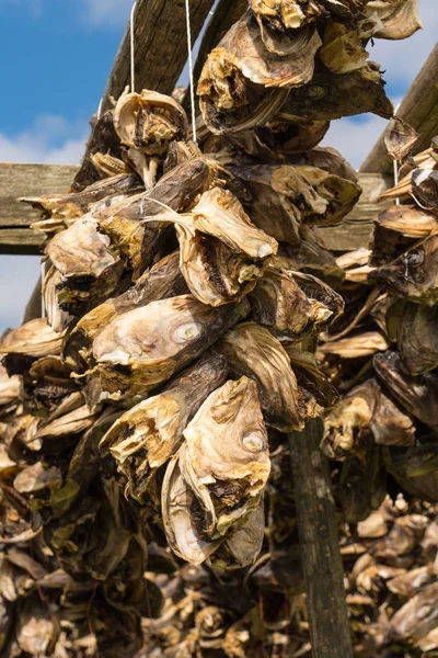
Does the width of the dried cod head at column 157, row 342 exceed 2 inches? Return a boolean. true
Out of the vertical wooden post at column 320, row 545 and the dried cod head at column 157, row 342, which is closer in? the dried cod head
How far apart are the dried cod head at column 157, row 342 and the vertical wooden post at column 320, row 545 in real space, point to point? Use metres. 1.088 metres
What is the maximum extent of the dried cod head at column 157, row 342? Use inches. 10.1 inches
